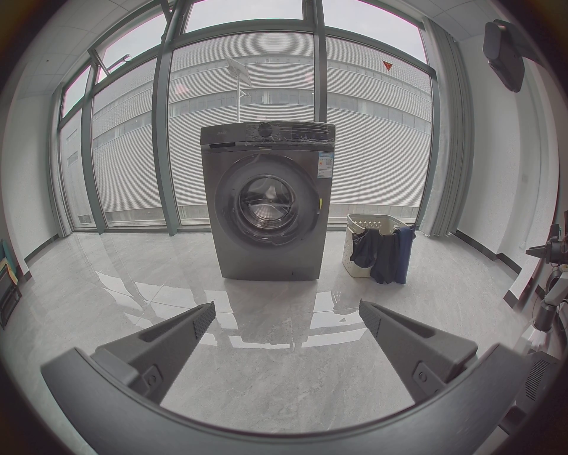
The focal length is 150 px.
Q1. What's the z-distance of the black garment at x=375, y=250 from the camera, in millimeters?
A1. 744mm

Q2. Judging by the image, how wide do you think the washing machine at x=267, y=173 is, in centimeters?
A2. 57.4cm

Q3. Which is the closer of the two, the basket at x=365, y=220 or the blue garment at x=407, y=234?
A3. The blue garment

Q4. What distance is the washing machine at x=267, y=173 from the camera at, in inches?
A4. 24.6in

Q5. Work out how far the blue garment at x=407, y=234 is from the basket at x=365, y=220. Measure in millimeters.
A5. 303mm

